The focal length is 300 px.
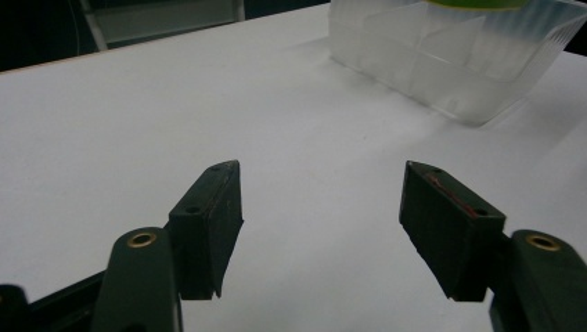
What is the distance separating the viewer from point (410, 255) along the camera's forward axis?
24.1 centimetres

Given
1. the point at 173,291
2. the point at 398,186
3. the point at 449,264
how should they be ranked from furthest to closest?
the point at 398,186 → the point at 449,264 → the point at 173,291

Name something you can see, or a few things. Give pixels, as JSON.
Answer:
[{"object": "container", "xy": [450, 56]}]

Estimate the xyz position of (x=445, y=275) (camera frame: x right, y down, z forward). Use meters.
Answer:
(0.040, 0.029, 0.080)

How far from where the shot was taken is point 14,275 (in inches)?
7.53

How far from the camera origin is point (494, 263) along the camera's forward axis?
0.070 meters

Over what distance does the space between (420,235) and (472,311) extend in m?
0.166

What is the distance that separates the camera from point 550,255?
0.199 ft

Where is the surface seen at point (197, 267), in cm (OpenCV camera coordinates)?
(-2.4, 2.5, 7.4)

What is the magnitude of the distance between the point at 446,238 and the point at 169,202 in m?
0.245

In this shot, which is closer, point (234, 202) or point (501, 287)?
point (501, 287)

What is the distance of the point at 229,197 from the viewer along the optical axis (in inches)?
3.53

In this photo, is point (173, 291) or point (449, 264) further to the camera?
point (449, 264)

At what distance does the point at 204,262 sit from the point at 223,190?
0.021m

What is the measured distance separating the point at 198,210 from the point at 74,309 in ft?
0.105

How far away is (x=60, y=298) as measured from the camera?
6.2 cm

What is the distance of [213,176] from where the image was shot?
92 millimetres

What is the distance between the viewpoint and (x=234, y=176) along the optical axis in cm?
9.8
